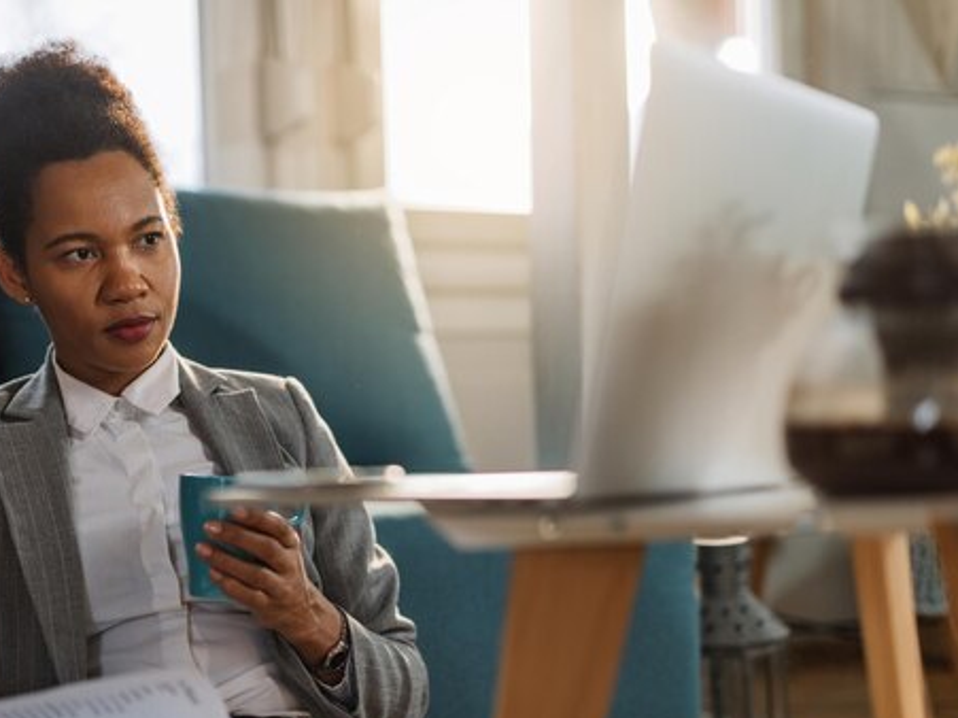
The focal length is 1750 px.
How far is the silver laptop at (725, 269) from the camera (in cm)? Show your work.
Edges: (768, 74), (691, 493)
Real size ≈ 23.6 cm
Size in pixels = √((768 - 691)² + (493 - 74)²) = 426 px
Distance from the camera = focal length · real size / size in pixels = 1750 · 23.6 / 426 = 96.9 cm
